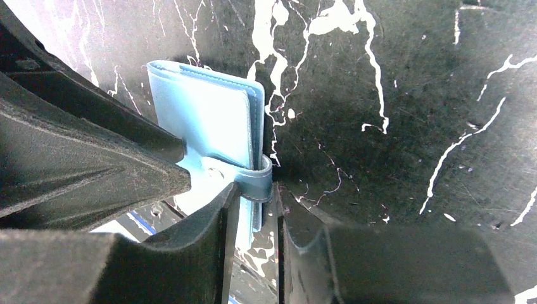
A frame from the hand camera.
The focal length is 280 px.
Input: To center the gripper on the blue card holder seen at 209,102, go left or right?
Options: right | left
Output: left
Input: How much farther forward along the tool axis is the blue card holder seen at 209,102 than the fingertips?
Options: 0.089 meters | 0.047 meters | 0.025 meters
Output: 0.025 meters
